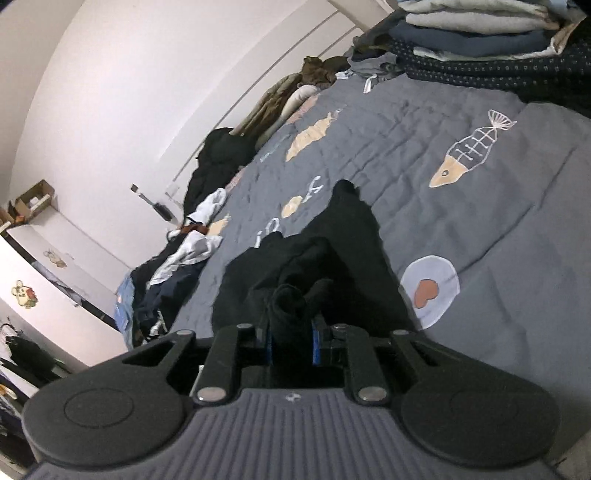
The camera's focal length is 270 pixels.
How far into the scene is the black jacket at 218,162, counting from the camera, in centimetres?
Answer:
150.0 centimetres
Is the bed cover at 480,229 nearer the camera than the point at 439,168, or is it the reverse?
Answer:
the bed cover at 480,229
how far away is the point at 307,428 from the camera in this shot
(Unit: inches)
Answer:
1.9 inches
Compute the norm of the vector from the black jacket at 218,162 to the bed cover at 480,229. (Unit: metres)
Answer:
1.511 metres
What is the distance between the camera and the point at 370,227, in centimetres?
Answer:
30.4 centimetres
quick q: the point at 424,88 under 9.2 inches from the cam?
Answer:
nope
